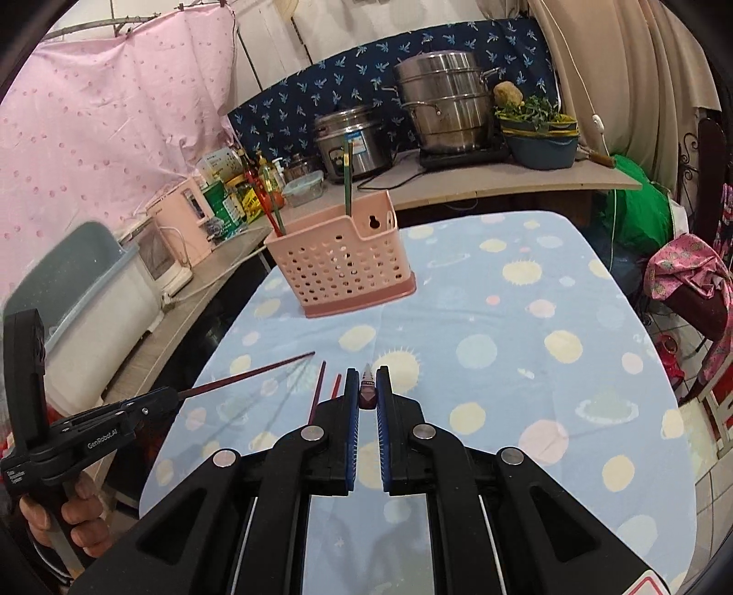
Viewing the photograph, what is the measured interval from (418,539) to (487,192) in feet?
2.129

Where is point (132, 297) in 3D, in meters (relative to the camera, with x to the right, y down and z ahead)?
(-0.485, -0.020, 0.432)

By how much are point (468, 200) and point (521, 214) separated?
17.7cm

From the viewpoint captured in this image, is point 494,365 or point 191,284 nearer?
point 494,365

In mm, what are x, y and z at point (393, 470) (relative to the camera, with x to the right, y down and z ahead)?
(6, 42, 64)

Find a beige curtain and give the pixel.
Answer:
(641,92)

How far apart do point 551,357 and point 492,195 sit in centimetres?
45.6

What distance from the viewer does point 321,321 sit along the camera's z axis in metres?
0.438

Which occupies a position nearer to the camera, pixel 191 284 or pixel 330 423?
pixel 330 423

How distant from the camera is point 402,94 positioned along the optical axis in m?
0.672

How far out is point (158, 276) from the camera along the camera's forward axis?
607 mm

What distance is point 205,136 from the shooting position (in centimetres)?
93.4

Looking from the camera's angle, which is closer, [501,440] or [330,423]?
[330,423]

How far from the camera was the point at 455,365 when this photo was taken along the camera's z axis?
11.68 inches

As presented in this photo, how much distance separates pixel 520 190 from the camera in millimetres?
547

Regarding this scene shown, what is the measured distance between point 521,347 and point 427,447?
26.0 centimetres

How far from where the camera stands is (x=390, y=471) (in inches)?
2.52

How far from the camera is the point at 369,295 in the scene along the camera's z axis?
0.421 m
